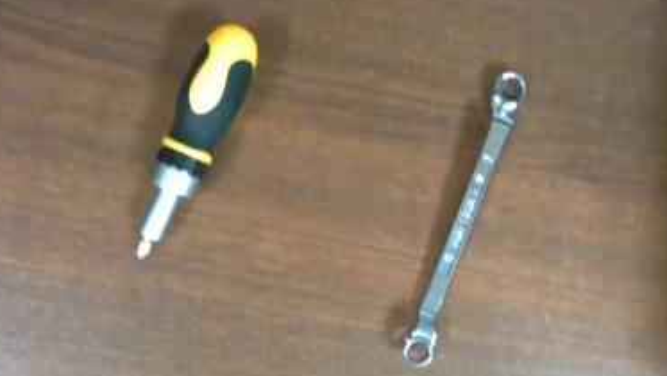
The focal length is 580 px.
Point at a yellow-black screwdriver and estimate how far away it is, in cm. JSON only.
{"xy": [213, 92], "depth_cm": 26.9}
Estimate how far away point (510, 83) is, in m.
0.324
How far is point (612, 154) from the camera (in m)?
0.335
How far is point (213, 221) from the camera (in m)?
0.296
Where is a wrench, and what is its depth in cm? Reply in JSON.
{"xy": [419, 348], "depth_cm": 31.1}
